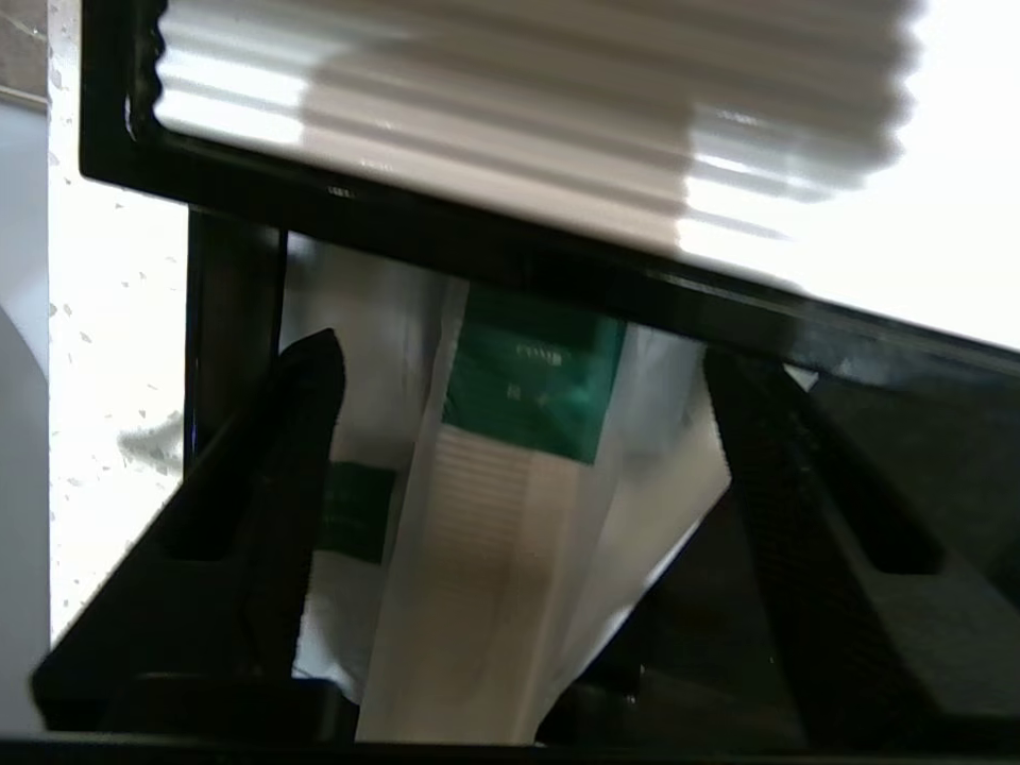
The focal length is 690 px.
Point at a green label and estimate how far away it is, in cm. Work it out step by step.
Location: (538, 352)
Endpoints: (455, 356), (610, 393)
Size in the image = √((610 − 455)² + (393 − 356)²) = 159 px
True size ≈ 2.7 cm
Depth = focal length × true size / size in the image = 690 × 2.7 / 159 = 11.7 cm
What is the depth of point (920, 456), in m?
0.142
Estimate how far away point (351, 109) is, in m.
0.087
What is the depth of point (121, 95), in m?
0.089
